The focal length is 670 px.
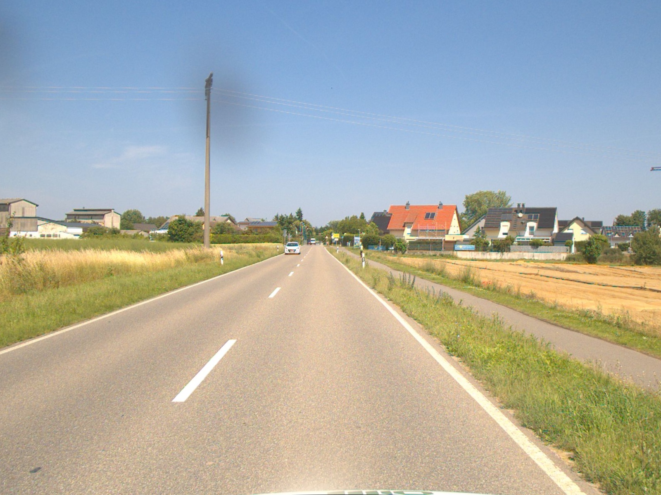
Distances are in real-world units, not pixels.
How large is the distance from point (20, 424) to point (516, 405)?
4464mm

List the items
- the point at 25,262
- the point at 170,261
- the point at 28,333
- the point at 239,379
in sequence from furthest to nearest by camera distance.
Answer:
the point at 170,261 > the point at 25,262 > the point at 28,333 > the point at 239,379

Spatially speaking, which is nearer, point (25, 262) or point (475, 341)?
point (475, 341)

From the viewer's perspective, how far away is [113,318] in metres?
13.7

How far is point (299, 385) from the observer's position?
7.19 metres

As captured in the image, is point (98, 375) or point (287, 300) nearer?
point (98, 375)

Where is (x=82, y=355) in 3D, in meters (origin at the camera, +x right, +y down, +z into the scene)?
(-3.34, 1.39, 9.09)

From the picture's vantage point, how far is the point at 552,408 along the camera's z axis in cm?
579

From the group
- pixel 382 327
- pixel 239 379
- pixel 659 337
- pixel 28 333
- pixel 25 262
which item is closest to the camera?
pixel 239 379

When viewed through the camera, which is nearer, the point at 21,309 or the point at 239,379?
the point at 239,379

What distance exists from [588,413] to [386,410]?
1789 millimetres

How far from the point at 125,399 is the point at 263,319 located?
6.61m

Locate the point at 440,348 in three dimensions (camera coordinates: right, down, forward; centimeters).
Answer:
(168, 147, 1012)

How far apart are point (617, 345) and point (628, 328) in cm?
286

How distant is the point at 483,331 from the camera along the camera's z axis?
1155 cm

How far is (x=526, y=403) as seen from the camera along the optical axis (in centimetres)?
634

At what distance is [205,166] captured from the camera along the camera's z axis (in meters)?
44.7

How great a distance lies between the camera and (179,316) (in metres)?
13.8

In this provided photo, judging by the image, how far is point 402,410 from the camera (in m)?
6.21

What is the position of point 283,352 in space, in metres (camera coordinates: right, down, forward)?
(-0.65, 1.39, 9.28)

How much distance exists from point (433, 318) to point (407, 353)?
3.32 metres

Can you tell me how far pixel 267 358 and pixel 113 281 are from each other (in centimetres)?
1588

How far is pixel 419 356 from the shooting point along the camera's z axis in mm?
9329
